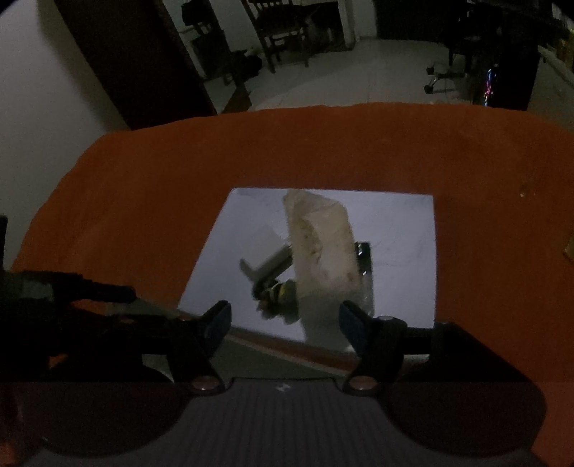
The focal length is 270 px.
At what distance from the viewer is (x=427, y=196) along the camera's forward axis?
379 millimetres

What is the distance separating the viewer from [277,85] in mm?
1852

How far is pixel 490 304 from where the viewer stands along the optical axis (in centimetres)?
28.4

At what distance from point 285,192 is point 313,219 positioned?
152mm

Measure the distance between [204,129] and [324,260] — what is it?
63.4 cm

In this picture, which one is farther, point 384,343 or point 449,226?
point 449,226

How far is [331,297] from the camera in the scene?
0.955 feet

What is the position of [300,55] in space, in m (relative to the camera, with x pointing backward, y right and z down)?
(-2.067, 0.096, -1.792)

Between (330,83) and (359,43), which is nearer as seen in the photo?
(330,83)

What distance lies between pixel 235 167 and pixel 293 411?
576 mm

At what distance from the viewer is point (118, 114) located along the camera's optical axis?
1.290 metres

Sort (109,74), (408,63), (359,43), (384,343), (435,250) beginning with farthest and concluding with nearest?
(359,43) > (408,63) > (109,74) > (435,250) > (384,343)

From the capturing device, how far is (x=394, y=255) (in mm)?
347

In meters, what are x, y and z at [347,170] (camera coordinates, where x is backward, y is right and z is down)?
(-0.477, 0.106, -0.141)

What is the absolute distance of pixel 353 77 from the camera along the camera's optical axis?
163.2cm

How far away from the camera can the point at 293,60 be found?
2.100m

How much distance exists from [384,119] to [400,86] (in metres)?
1.279

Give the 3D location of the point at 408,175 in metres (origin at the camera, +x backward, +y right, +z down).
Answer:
(-0.434, 0.210, -0.126)

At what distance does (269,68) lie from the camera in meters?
2.093

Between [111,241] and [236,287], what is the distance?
0.416 metres

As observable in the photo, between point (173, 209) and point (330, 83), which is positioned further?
point (330, 83)

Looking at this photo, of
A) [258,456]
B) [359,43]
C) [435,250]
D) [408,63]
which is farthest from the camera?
[359,43]

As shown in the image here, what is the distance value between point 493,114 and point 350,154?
0.409 m
